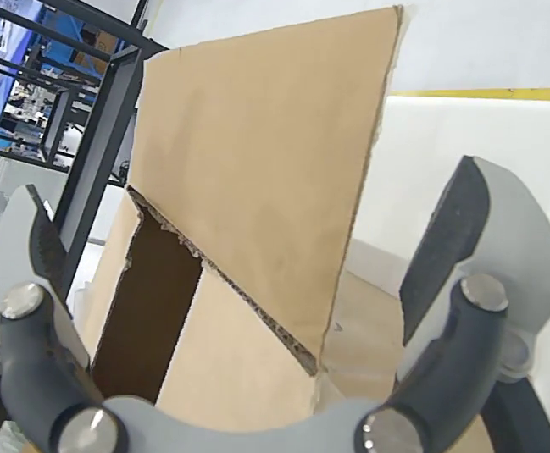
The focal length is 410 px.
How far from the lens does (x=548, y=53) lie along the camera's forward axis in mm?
900

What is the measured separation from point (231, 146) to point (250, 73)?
0.036 meters

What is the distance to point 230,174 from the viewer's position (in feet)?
0.644

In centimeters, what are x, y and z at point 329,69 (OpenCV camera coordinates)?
(1.8, -5.2, 14.0)

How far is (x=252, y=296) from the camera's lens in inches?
6.86

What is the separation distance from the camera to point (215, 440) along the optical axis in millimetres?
69

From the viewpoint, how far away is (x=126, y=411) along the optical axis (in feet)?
0.231

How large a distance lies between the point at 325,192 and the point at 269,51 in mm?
74

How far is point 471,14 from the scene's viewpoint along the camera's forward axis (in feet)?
3.541

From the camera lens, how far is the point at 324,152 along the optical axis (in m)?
0.141

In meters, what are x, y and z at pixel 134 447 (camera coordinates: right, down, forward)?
(-0.022, 0.034, 0.068)

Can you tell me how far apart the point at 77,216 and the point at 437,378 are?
86.4 centimetres

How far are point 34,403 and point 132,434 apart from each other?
0.055 ft

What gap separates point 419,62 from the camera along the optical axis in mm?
1200

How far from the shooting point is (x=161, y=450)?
0.068 metres

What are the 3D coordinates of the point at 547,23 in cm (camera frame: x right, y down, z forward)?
(63.3, -45.4, 91.0)
